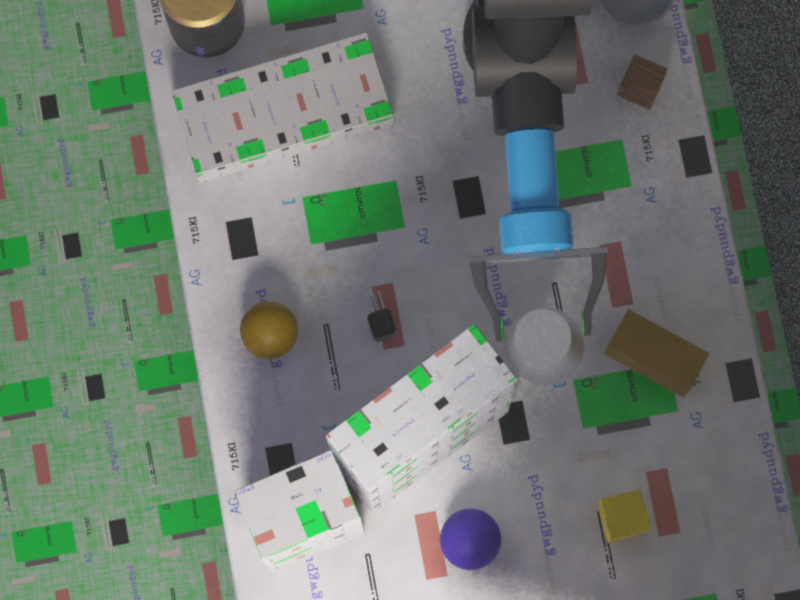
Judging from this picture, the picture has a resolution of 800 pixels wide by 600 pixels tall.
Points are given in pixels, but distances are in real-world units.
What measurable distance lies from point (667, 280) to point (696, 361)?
3.98 inches

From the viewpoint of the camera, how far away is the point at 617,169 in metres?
2.34

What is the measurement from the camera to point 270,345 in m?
2.26

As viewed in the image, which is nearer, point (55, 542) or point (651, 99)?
point (651, 99)

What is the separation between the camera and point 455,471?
2289 mm

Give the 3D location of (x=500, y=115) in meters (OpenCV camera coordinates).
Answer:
(0.085, -0.157, 2.085)

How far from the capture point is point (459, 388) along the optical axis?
2.09m

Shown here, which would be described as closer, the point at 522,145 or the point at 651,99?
the point at 522,145

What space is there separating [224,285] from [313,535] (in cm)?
31.6

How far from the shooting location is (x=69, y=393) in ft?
9.77

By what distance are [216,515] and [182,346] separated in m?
0.21

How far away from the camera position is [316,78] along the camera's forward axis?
231.9 centimetres

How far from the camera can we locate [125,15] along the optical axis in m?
3.06

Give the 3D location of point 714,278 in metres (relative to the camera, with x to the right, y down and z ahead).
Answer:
(0.297, -0.020, 2.320)

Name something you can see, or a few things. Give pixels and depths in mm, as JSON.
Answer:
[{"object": "block", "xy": [656, 353], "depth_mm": 2257}]

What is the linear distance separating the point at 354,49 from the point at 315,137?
3.67 inches

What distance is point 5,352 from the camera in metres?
2.99

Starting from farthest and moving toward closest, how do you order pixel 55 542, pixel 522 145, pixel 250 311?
pixel 55 542
pixel 250 311
pixel 522 145
